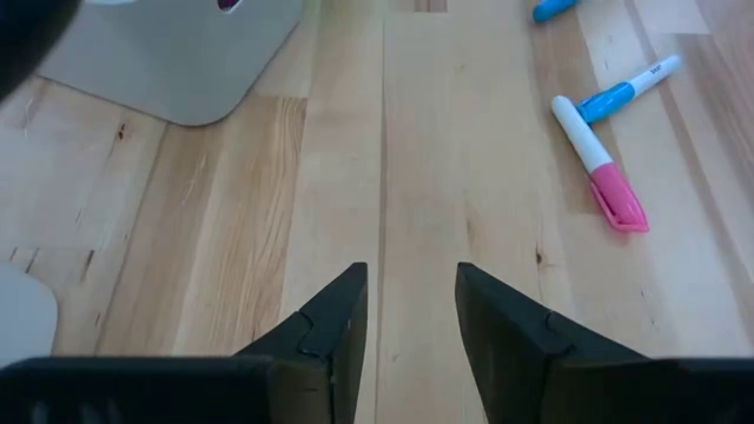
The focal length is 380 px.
> Where does the pink-capped marker sit laterally compared with the fingertips?
105 millimetres to the right.
> Seen from my wrist camera, is the pink-capped marker above or below my line, and how far?
4 millimetres up.
> How far ahead along the tool axis is the pink-capped marker from the TCP?
87 millimetres.
